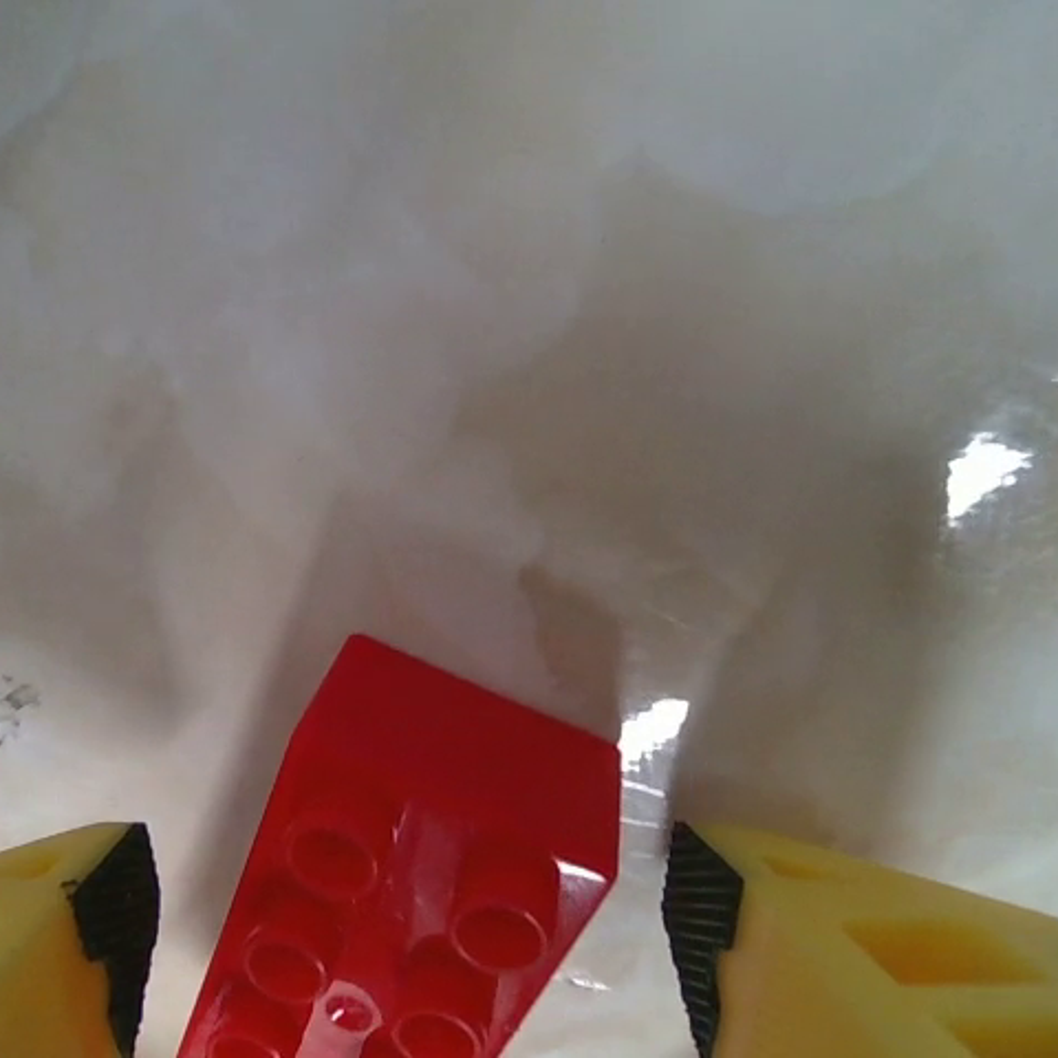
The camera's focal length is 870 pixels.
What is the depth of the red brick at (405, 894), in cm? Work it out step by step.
Physical size ≈ 3.1 cm
Opposite edges: (254, 840), (565, 953)
Size in the image = sqrt((565 - 254)^2 + (953 - 840)^2) = 331 px
Depth = focal length * physical size / size in the image = 870 * 3.1 / 331 = 8.1 cm
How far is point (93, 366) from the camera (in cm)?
8.8
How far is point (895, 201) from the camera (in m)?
0.07
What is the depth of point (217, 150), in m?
0.08
